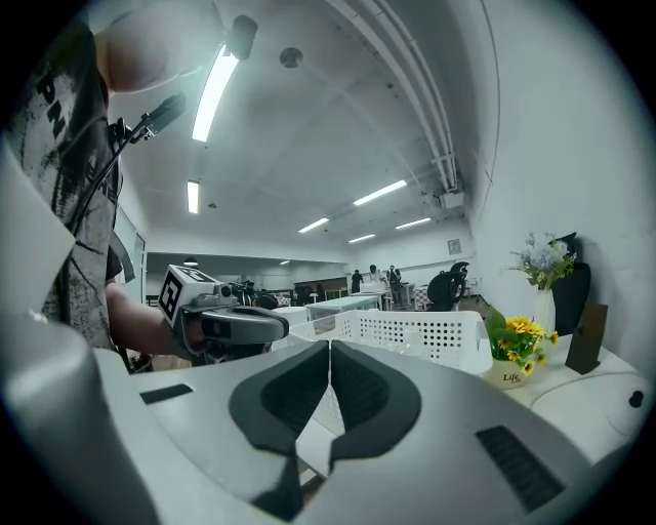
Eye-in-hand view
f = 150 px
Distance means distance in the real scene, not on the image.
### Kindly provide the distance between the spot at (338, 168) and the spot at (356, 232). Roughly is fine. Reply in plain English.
That's roughly 3.3 metres.

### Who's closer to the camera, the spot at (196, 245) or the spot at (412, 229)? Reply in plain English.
Should be the spot at (196, 245).

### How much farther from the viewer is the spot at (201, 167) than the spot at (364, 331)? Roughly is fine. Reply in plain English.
2.1 metres more distance.

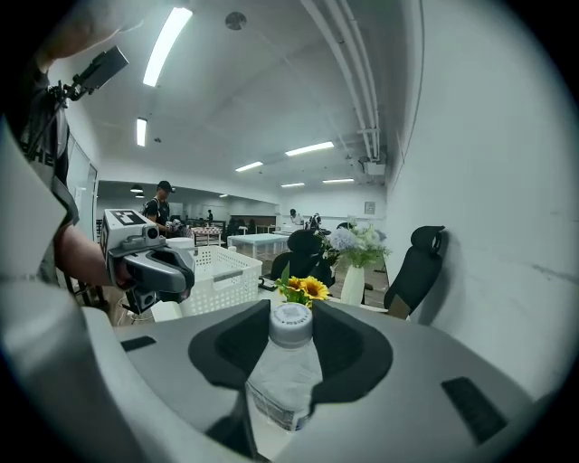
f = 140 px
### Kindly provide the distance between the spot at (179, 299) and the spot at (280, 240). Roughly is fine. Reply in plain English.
That's roughly 2.8 metres.

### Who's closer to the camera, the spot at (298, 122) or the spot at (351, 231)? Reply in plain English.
Should be the spot at (351, 231).

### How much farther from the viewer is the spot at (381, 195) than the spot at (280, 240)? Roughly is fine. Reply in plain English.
2.4 metres more distance.

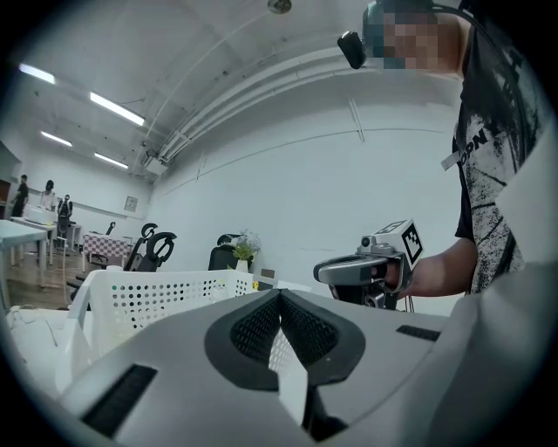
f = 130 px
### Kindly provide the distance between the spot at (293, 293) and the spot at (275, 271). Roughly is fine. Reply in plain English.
That's roughly 1.1 metres.

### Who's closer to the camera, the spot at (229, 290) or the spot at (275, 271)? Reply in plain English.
Should be the spot at (229, 290).

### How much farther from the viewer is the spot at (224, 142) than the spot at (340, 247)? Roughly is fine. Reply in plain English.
1.0 metres more distance.

